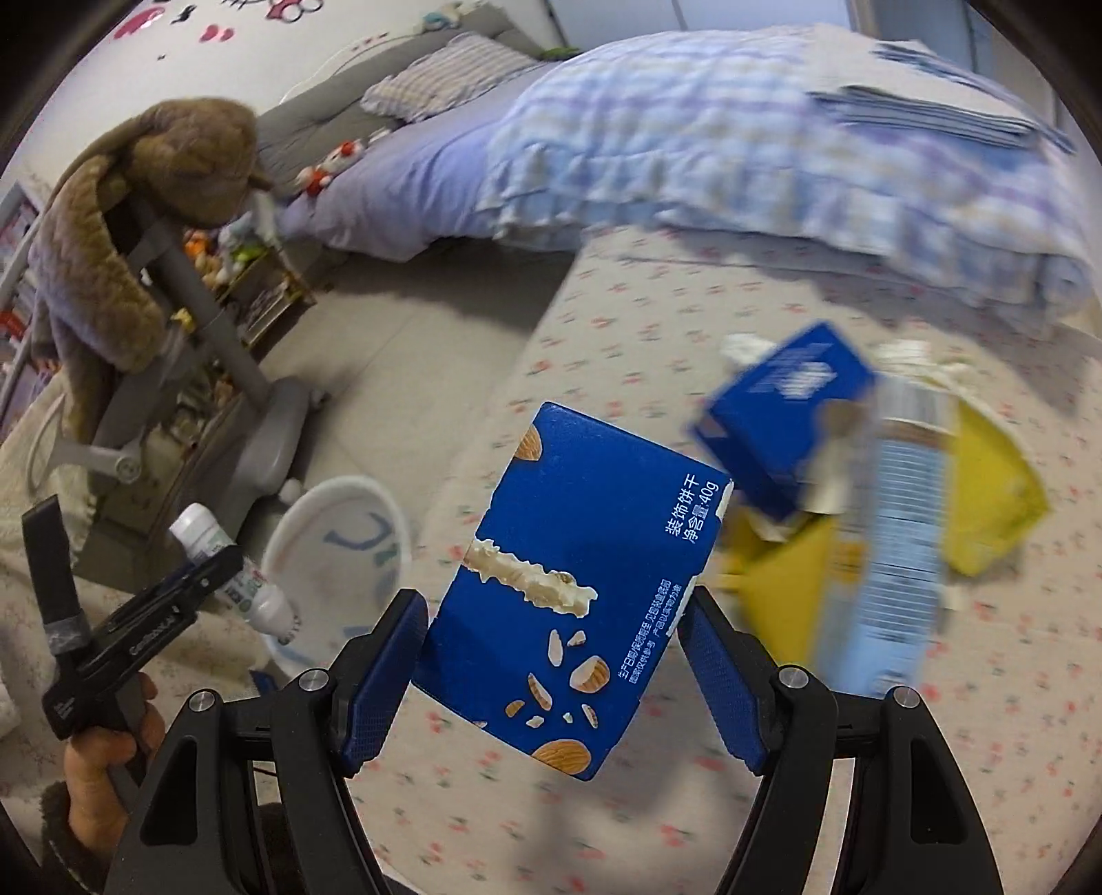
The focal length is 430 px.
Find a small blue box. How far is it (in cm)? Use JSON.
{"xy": [560, 610], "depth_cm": 10.1}
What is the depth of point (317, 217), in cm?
96.8
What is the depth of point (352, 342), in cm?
107.5
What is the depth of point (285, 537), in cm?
35.1
